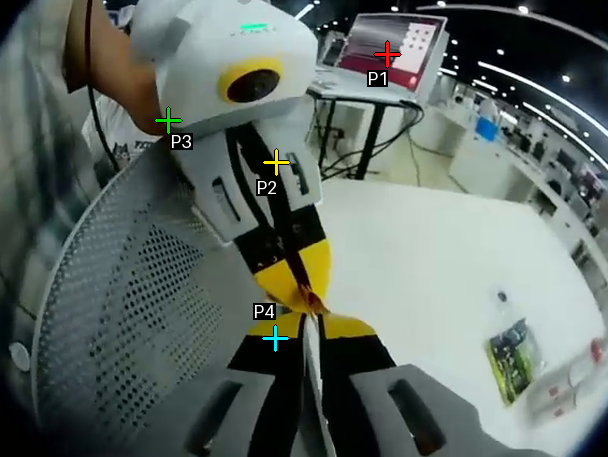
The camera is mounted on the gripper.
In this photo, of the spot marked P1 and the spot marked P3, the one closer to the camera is the spot marked P3.
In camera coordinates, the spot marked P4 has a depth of 9.0 centimeters.
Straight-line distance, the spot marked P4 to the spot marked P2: 9.1 centimeters.
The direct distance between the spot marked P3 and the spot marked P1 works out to 59.3 centimeters.
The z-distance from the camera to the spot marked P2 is 12.4 centimeters.
